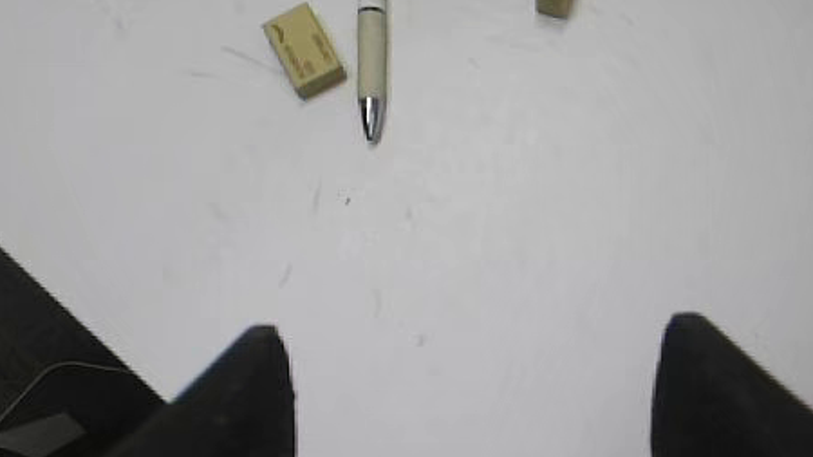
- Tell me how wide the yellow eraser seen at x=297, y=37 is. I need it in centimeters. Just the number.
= 2.0
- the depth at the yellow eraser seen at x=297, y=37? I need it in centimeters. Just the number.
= 35.5
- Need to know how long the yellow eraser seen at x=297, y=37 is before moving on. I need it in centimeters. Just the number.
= 3.5
